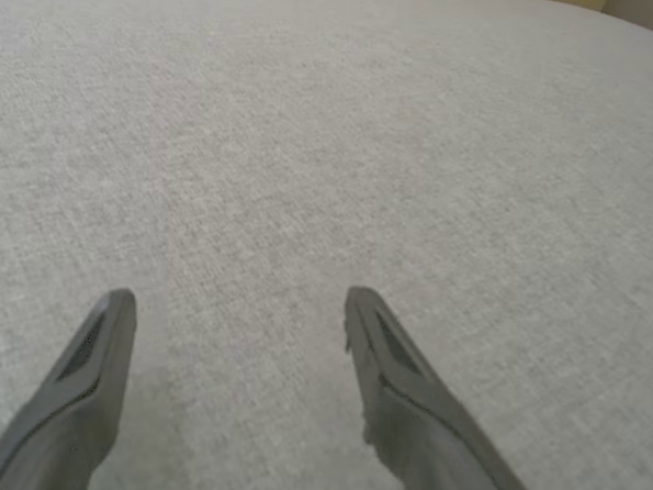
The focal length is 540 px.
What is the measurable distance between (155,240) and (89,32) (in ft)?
0.477

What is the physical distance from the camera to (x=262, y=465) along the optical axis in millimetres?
100

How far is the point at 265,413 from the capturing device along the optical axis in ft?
0.353

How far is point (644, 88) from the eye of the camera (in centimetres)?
33.8

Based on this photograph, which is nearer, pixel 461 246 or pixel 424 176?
pixel 461 246

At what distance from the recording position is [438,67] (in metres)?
0.275

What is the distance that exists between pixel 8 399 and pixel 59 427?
34 millimetres

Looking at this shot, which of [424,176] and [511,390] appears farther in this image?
[424,176]

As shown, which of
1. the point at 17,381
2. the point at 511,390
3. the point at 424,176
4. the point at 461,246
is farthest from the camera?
the point at 424,176

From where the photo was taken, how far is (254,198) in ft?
0.517

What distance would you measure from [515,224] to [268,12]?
0.634 ft

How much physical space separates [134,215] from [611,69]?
32.1 cm

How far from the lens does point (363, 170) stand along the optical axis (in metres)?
0.185

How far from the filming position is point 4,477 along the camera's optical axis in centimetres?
6.0

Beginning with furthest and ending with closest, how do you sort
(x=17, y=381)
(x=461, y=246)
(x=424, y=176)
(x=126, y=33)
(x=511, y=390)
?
(x=126, y=33)
(x=424, y=176)
(x=461, y=246)
(x=511, y=390)
(x=17, y=381)

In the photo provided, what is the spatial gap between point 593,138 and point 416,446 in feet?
0.715

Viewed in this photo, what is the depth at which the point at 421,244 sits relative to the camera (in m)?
0.162

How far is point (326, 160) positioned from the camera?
0.183m

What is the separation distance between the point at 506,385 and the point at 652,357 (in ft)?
0.168

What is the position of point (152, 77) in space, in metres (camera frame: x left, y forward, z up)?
(0.067, 0.201, 0.065)

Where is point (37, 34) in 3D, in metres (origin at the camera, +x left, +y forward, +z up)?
(0.123, 0.214, 0.091)

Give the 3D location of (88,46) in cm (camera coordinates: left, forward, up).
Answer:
(9.9, 21.4, 8.4)

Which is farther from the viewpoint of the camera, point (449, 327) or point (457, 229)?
point (457, 229)
